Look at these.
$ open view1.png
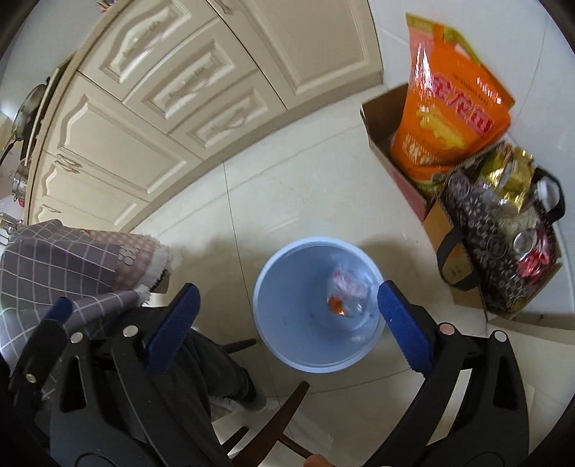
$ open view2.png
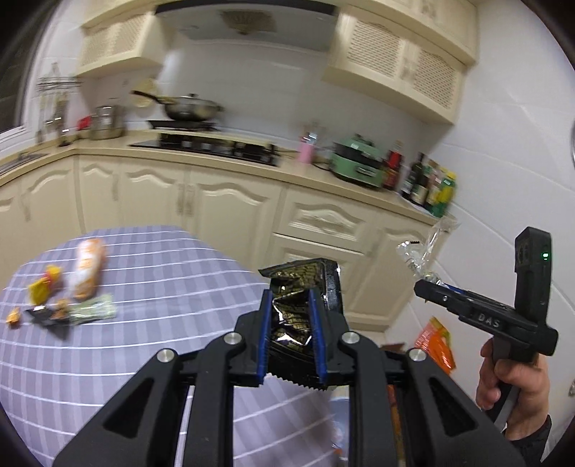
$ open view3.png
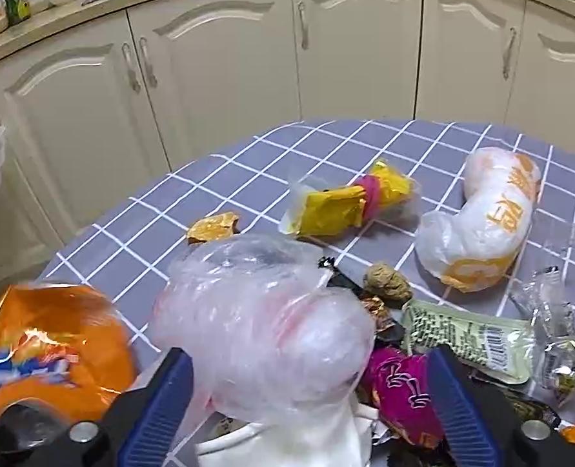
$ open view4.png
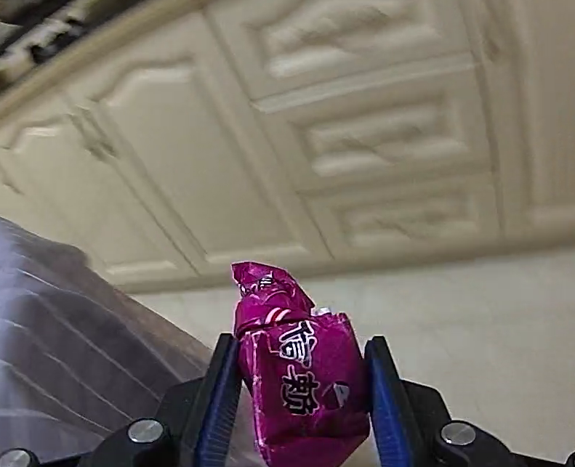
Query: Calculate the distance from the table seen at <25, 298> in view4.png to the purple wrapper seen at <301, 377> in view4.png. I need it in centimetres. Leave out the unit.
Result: 29.1
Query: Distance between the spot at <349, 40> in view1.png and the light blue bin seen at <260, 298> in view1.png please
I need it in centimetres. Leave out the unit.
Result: 77.4
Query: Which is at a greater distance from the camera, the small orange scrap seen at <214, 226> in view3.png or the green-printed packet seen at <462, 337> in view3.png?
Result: small orange scrap
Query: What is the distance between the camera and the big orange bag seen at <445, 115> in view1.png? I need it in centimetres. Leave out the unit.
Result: 33.0
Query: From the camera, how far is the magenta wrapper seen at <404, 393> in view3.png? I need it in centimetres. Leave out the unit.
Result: 13.8
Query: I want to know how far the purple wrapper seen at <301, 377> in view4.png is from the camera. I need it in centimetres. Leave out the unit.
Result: 11.1
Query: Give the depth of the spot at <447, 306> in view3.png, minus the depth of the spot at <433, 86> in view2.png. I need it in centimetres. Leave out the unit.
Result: -55.7
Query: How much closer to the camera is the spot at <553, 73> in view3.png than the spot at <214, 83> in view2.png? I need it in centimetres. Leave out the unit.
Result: 35.3
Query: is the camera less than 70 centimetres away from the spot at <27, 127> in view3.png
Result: no
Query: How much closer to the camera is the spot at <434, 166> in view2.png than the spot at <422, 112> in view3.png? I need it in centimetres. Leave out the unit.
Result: 35.2
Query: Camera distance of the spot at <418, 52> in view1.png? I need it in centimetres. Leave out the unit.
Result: 30.6
